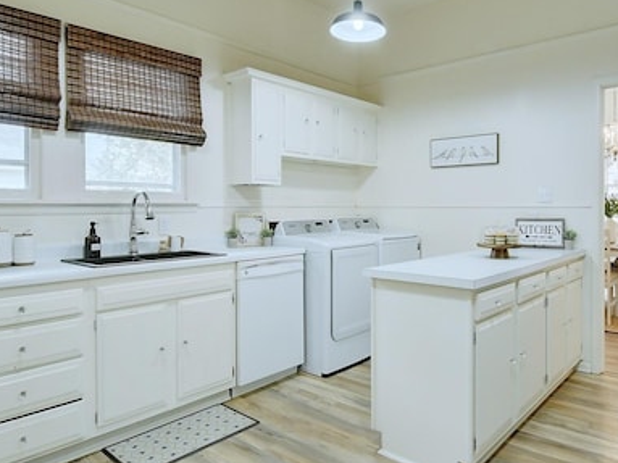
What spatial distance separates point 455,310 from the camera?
2121 mm

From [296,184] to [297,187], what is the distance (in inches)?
1.3

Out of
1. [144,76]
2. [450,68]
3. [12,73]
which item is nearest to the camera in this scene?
[12,73]

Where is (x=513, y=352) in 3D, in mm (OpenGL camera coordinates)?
(1118, -655, -2411)

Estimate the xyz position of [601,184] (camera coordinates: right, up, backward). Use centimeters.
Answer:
(225, 36, -327)

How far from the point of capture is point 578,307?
10.8ft

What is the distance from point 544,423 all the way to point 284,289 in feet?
6.35

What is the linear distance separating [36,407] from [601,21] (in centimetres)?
434

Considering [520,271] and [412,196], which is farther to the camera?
[412,196]

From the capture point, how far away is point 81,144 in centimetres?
311

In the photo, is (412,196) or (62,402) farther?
(412,196)

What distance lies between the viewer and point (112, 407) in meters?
2.72

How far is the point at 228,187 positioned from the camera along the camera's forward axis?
3.88 m

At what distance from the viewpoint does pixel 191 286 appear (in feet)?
9.83

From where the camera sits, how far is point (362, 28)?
3.01 meters

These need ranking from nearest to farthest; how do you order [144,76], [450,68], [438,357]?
1. [438,357]
2. [144,76]
3. [450,68]

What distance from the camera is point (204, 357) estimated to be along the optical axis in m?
3.07

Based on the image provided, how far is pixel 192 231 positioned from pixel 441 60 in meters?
2.73

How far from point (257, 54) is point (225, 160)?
3.29 feet

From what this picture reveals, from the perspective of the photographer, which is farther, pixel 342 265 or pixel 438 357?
pixel 342 265

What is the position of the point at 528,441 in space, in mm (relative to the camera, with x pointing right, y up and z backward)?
(1220, -1157, -2467)

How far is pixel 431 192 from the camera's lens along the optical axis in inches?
172

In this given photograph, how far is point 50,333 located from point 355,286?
2.07m
